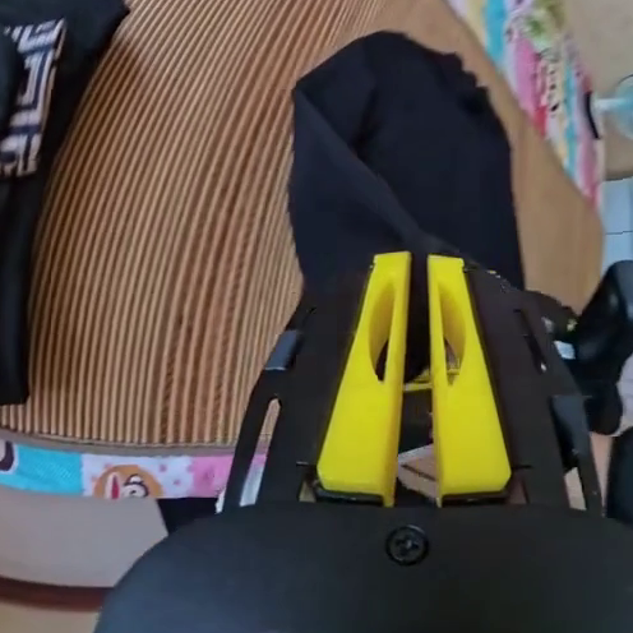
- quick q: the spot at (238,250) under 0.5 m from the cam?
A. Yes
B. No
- A
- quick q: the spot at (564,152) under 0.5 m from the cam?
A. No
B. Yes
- A
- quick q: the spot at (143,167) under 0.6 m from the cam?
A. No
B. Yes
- B
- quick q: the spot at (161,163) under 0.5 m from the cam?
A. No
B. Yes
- B
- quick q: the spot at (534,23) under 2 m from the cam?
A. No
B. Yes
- B
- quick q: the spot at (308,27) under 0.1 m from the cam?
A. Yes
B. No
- B
